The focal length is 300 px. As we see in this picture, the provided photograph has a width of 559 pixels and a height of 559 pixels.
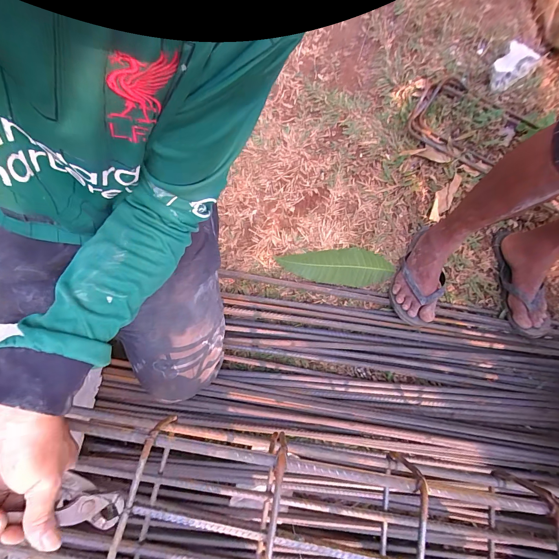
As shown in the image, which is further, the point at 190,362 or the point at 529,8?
the point at 529,8

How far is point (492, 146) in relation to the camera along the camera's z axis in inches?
30.81

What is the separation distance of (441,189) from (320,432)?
657 millimetres

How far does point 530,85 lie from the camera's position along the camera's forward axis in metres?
0.81

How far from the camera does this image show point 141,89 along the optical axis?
0.20 meters

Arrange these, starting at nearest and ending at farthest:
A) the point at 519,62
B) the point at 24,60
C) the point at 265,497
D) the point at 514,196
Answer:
the point at 24,60
the point at 265,497
the point at 514,196
the point at 519,62

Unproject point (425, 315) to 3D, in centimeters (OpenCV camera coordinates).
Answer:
(32.3, 8.0, 66.3)

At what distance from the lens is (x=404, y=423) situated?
2.124 ft

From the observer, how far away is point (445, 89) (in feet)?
2.66

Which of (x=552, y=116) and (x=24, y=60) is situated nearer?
(x=24, y=60)

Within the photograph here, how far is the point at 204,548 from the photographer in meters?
0.41

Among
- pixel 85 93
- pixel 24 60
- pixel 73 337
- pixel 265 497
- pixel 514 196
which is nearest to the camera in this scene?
pixel 24 60

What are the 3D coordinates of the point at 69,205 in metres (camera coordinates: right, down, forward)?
(-0.220, -0.078, 0.314)

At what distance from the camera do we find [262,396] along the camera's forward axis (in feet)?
2.12

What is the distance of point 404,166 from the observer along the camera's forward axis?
2.579ft

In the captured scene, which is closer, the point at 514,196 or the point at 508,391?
the point at 514,196

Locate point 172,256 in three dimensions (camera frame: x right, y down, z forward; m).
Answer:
(-0.120, -0.026, 0.335)

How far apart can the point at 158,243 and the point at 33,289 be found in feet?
1.06

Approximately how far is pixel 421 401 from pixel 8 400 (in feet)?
2.28

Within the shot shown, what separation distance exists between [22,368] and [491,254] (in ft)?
3.00

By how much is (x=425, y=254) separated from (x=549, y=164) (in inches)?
11.03

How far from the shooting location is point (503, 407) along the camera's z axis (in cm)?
66.1

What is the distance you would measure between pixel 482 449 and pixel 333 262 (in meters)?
0.52
